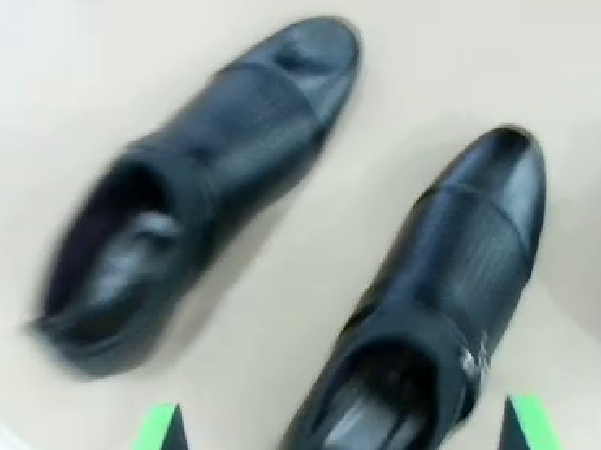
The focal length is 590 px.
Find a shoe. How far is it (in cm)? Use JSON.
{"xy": [402, 379], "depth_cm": 28.3}
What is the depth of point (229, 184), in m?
0.30
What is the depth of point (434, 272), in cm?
29.9
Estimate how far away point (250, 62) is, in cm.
34.3
